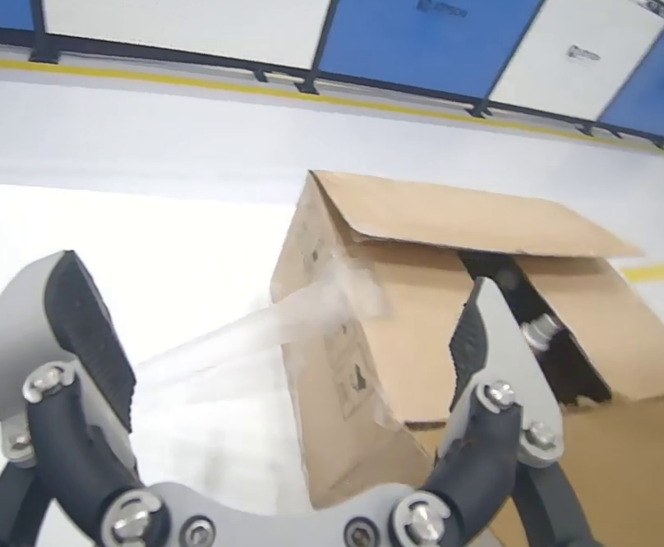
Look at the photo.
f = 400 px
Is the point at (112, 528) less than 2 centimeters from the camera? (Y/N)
N
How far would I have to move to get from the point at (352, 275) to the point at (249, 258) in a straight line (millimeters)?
I get 230 millimeters.
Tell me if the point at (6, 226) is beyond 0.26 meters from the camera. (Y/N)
Y
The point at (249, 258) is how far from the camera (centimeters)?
Around 48.2 centimeters.
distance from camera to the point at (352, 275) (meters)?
About 0.284 meters.
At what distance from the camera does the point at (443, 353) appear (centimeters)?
That's 26.1 centimeters.
